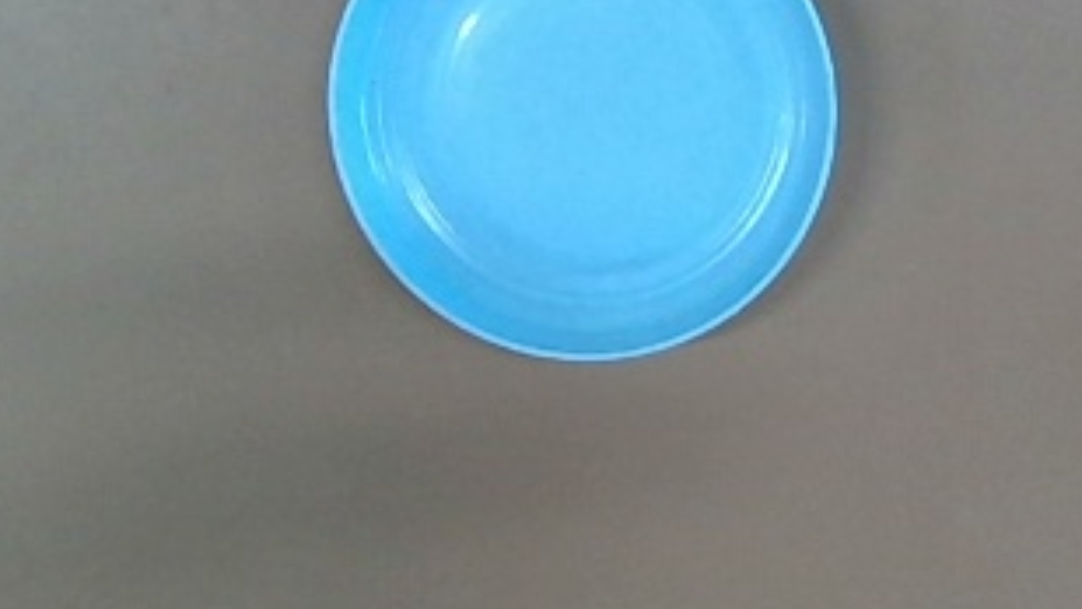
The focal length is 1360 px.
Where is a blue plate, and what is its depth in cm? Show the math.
Location: (579, 92)
Opposite edges: (330, 106), (835, 106)
Span in pixels = 835 - 330 = 505 px
Physical span ≈ 19.6 cm
Depth = focal length * physical span / span in pixels = 1360 * 19.6 / 505 = 52.8 cm
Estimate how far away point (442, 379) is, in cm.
56.8
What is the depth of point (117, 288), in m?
0.569
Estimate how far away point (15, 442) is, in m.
0.581
